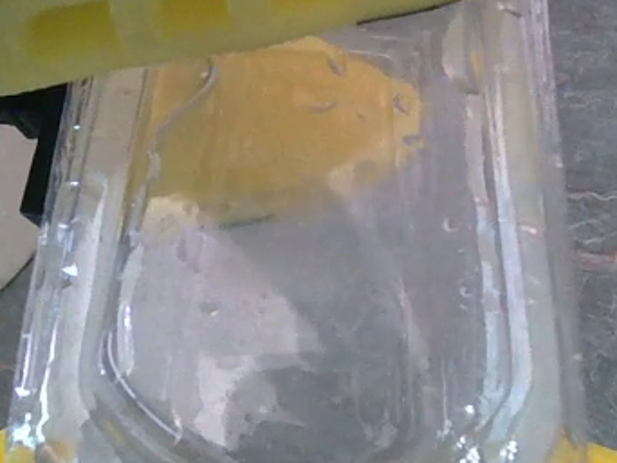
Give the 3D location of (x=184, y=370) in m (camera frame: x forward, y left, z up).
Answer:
(0.074, 0.013, -0.014)

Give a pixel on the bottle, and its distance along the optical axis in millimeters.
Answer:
[298,355], 75 millimeters

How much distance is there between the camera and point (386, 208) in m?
0.084

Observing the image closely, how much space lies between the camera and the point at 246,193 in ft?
0.283

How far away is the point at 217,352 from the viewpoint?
75mm

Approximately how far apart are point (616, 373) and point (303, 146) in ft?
0.771

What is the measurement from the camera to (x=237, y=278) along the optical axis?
8.0 cm

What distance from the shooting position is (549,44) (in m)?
0.431

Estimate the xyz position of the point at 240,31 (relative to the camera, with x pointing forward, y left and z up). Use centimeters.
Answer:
(7.3, 0.7, 2.1)

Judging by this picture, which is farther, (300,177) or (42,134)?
(42,134)

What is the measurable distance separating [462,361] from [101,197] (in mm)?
46

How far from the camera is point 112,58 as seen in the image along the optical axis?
7.3 cm

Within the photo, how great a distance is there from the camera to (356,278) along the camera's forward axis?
0.079 metres

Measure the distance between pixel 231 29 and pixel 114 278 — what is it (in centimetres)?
3.0

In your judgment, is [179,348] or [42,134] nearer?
[179,348]

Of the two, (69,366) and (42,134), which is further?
(42,134)

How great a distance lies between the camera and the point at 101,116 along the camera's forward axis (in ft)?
0.296

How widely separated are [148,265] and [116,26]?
2.7 centimetres
